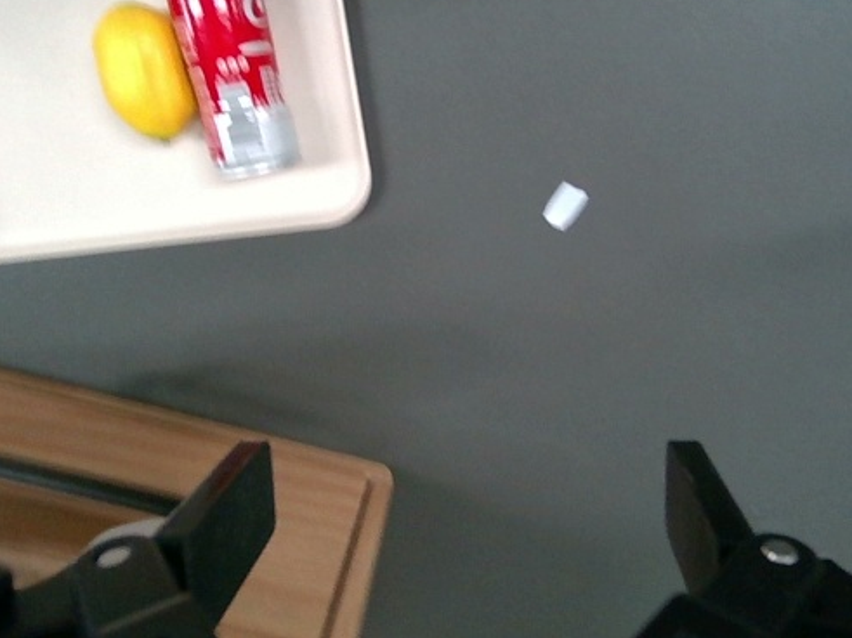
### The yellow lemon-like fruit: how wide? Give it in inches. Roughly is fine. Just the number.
2

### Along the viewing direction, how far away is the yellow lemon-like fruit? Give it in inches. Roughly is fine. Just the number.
15

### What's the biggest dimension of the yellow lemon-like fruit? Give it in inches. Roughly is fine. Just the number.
3

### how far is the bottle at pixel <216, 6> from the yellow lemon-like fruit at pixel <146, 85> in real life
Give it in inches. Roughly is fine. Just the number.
3

